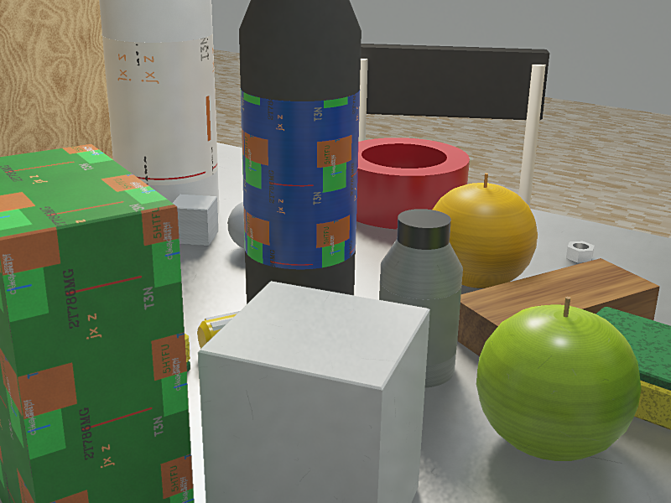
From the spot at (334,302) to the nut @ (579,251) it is 344 millimetres.
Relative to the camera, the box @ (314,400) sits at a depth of 339 millimetres.
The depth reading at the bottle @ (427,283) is 484 millimetres.
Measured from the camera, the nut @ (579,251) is 678 millimetres away.
